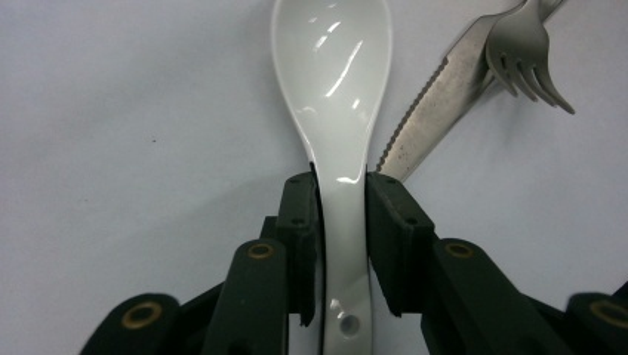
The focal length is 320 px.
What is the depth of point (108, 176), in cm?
10.8
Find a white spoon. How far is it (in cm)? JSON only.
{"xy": [332, 33], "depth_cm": 10.4}
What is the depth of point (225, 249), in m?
0.11
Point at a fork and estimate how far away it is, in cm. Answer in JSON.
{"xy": [517, 40], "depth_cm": 12.3}
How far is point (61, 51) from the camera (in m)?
0.12
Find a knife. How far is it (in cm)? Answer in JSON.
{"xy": [461, 79], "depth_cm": 12.6}
